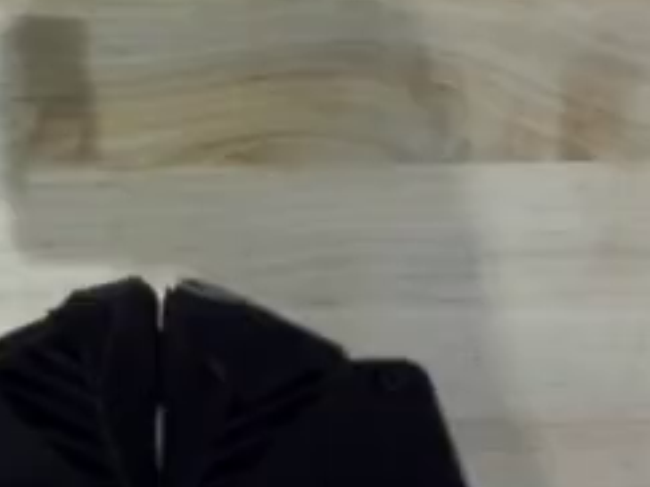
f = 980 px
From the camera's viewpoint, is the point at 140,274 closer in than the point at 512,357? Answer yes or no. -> Yes
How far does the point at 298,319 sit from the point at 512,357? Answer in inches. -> Approx. 2.8 inches
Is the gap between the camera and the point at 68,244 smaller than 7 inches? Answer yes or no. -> No
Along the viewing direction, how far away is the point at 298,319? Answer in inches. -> Approx. 11.7 inches
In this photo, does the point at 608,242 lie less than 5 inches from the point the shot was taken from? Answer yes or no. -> No
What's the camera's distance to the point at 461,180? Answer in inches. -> Approx. 11.3 inches
